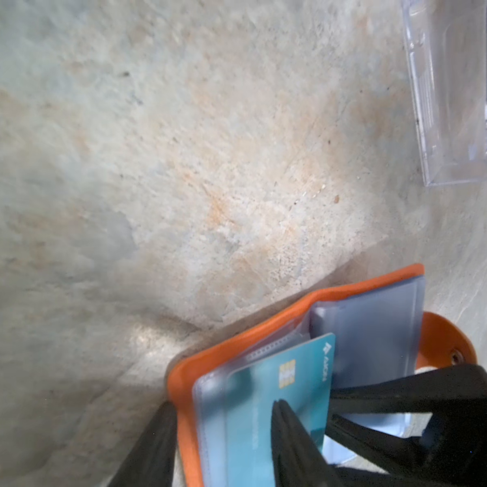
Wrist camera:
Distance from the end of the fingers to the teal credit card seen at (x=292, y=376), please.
Around 3.4 cm
